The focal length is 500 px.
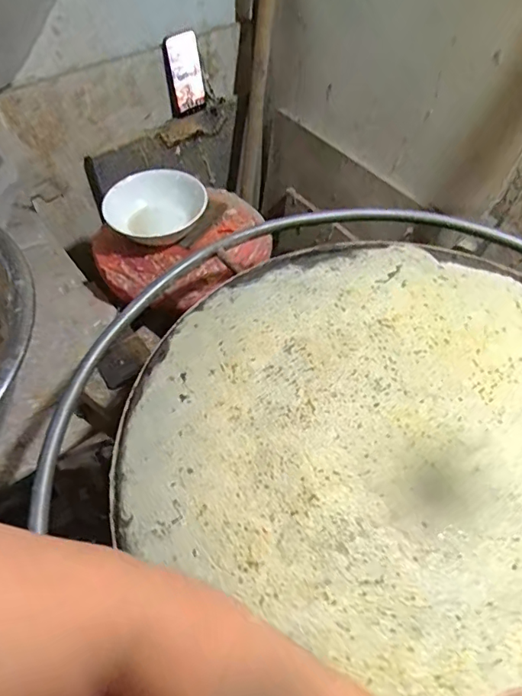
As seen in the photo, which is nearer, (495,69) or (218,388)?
(218,388)

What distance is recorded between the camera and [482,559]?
45.6cm

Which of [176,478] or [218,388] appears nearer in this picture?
[176,478]

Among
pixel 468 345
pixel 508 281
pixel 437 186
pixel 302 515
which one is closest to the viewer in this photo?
pixel 302 515

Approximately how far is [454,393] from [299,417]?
181 millimetres

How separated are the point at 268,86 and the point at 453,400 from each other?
3.066 feet

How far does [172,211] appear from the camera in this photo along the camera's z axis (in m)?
0.977

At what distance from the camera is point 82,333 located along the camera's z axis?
860mm

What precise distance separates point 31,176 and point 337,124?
655 millimetres

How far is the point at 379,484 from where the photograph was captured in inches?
19.62

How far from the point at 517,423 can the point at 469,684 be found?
26.4 centimetres

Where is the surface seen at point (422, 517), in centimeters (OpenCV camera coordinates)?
(15.5, 16.4, 47.8)

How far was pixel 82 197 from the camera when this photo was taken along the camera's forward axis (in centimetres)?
114.4

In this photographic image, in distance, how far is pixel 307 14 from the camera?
108.4 cm

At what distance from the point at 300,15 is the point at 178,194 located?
50.5 cm

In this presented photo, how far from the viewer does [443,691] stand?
0.394 m

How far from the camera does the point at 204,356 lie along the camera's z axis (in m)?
0.592

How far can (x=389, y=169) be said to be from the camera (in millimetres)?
1049

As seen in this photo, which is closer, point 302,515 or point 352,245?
point 302,515

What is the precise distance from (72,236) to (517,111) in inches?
36.38

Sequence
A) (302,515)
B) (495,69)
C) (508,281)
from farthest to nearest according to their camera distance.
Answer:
(495,69)
(508,281)
(302,515)

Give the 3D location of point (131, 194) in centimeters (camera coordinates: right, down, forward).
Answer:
(-24.2, -28.8, 92.8)

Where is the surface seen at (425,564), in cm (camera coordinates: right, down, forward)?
(15.0, 19.8, 45.3)
